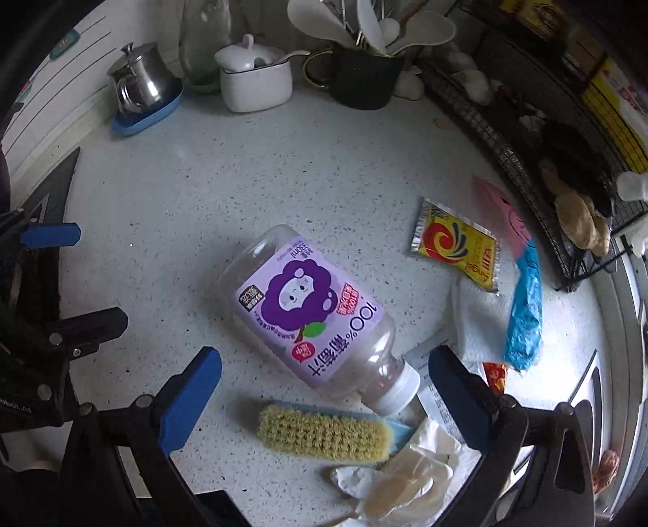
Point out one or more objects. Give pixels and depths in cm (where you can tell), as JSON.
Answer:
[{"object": "blue wrapper", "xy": [525, 308], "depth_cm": 13.7}, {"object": "blue dish", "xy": [150, 120], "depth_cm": 20.9}, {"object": "dark utensil mug", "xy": [361, 77], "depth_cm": 20.4}, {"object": "wire rack", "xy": [567, 134]}, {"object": "yellow sachet", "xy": [458, 243], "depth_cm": 19.7}, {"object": "yellow-bristled scrub brush", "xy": [328, 432], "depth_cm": 12.8}]

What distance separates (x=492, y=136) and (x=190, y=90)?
0.424 meters

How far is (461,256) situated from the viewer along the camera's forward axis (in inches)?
7.59

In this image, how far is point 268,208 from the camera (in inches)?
7.74

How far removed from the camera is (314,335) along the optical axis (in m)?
0.122

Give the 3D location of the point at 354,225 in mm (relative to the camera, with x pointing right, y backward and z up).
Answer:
(23, -198, 42)

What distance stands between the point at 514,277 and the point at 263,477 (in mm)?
290

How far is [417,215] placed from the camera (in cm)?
20.8

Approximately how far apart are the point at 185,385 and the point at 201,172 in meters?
0.206

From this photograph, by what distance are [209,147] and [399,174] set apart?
0.200m

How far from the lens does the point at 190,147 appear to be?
0.214 metres

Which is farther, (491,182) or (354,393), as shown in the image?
(491,182)

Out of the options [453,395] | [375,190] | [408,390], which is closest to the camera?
[453,395]

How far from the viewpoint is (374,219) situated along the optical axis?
20.2cm

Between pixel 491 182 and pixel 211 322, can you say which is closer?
pixel 211 322

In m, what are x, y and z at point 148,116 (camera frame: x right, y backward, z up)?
(-0.226, -0.201, 0.204)

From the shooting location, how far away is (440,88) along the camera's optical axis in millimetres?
238

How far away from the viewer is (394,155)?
0.749 ft
